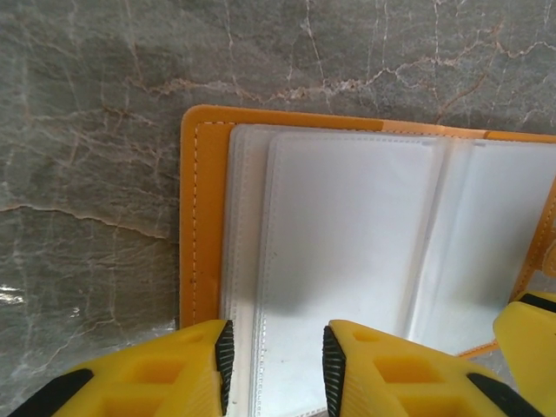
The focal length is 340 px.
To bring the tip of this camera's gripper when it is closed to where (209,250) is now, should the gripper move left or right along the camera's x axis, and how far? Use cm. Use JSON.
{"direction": "left", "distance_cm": 1.8}

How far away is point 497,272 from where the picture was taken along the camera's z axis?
141 millimetres

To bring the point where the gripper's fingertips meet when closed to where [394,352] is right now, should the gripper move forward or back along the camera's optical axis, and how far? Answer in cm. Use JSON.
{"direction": "back", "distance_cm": 2.2}

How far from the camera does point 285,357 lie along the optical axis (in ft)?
0.344

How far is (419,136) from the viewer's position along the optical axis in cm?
10.3

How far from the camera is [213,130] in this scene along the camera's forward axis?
83 millimetres

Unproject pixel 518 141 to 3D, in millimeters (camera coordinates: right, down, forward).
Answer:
(93, -26, 128)

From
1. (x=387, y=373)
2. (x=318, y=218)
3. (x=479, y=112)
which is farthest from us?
(x=479, y=112)

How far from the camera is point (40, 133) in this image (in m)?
0.074

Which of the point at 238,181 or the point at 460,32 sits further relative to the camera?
the point at 460,32

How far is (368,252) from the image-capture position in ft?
0.350

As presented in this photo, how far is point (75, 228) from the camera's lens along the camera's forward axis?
82 millimetres

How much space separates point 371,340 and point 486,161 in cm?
8.0

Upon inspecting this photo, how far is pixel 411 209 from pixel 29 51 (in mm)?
107

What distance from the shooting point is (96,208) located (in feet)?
0.272

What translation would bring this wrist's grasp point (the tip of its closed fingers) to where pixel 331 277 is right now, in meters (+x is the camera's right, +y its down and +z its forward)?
(0.016, -0.014, 0.010)

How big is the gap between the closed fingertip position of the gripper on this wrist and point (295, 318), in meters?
0.010

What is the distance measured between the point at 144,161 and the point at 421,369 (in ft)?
0.253

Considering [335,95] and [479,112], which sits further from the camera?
[479,112]

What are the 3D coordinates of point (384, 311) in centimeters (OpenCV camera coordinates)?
(3.8, 3.5, 11.8)

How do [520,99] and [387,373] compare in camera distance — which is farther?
[520,99]

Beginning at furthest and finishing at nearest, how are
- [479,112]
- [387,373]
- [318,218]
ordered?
[479,112], [318,218], [387,373]

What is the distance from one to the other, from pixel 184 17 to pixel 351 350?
8.3 cm

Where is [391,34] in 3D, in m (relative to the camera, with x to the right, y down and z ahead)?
(0.034, -0.051, 0.099)

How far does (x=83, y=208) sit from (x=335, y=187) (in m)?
0.064

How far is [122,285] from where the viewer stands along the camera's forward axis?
9.1 cm
